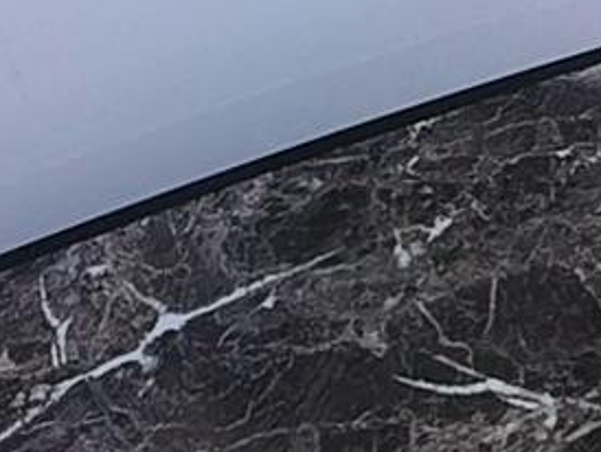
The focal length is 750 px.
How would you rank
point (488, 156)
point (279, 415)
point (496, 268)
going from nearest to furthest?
point (279, 415) → point (496, 268) → point (488, 156)

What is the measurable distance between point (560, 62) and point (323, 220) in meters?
0.225

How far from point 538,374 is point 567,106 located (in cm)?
20.2

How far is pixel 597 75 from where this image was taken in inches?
19.16

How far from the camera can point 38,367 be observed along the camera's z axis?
41.4 cm

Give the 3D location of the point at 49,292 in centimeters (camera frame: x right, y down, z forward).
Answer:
(-15.6, 4.1, 44.8)

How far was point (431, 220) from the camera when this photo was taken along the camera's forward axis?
429 mm

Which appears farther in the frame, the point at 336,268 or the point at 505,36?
the point at 505,36

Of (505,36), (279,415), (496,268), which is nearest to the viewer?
(279,415)

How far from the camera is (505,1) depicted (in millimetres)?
476

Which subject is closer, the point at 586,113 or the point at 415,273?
the point at 415,273

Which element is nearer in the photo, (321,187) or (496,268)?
(496,268)

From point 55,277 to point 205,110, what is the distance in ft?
0.460

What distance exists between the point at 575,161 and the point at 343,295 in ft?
0.548

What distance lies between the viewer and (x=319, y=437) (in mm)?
355

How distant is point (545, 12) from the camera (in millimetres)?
492

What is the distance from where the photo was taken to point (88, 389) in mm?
398

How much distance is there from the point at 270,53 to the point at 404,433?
240 millimetres

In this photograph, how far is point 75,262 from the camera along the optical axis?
1.508ft

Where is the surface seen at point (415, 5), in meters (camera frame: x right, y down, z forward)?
(0.071, -0.140, 0.460)

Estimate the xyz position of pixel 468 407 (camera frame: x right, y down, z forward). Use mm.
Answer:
(79, 88, 350)

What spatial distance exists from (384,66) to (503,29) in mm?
89

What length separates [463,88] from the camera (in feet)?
1.704
